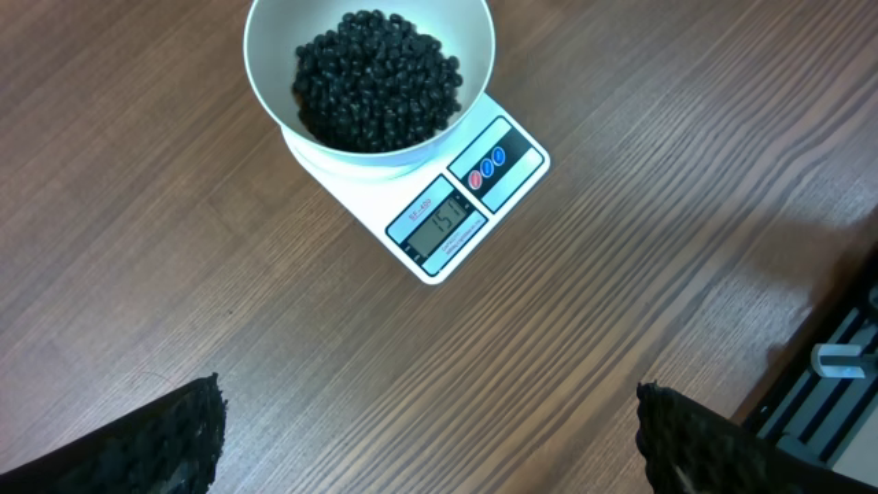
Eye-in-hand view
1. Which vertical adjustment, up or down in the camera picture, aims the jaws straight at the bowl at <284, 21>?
up
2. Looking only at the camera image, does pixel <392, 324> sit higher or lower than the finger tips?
higher
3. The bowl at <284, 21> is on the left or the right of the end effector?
left
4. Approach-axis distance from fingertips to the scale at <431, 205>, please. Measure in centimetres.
26.9 centimeters
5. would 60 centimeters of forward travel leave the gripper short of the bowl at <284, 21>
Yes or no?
no
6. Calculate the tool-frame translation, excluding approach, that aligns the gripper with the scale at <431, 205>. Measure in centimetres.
0.7 centimeters to the left and 5.6 centimeters down
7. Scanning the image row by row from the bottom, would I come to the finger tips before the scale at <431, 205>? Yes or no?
yes
